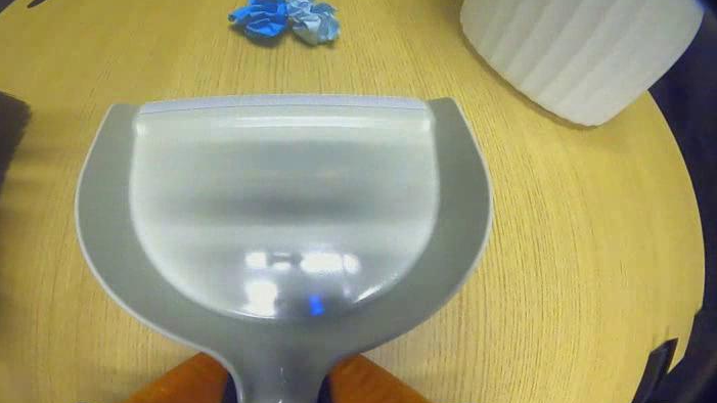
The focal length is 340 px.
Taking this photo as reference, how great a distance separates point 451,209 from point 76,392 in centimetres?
24.0

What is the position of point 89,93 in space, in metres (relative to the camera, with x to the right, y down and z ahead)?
(-0.199, -0.104, 0.188)

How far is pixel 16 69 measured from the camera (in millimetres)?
185

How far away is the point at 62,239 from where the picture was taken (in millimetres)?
145

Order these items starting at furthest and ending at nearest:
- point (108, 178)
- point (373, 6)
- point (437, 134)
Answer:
1. point (373, 6)
2. point (437, 134)
3. point (108, 178)

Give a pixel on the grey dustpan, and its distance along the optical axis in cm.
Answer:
(286, 205), 16.2 cm

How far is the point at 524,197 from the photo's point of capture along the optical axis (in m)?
0.217

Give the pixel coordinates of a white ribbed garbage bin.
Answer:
(573, 10)

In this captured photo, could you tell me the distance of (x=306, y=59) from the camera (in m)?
0.237

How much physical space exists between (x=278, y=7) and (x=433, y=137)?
173mm

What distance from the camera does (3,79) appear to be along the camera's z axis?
0.578ft

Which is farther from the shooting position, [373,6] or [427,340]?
[373,6]

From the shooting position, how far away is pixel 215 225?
152 mm

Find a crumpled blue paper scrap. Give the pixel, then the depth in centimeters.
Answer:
[277, 16], 22.7 centimeters

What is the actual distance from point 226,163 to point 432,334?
0.151 metres

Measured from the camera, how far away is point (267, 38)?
241mm

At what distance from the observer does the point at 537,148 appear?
24.1 centimetres

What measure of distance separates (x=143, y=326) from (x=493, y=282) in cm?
20.1

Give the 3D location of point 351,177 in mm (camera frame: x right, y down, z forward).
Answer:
(-3, -14, 172)
